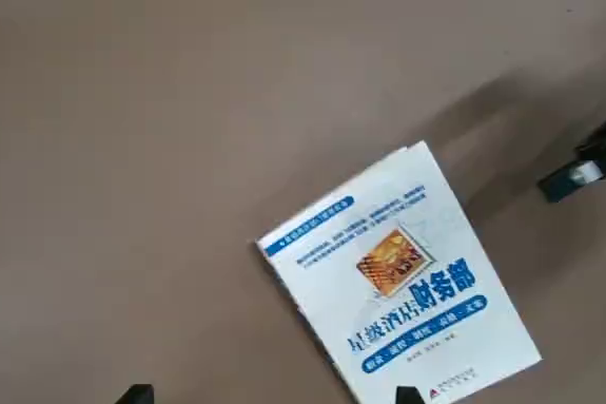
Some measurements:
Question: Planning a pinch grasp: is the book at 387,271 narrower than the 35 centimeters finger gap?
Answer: Yes.

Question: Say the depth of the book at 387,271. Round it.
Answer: Its depth is about 15 inches.

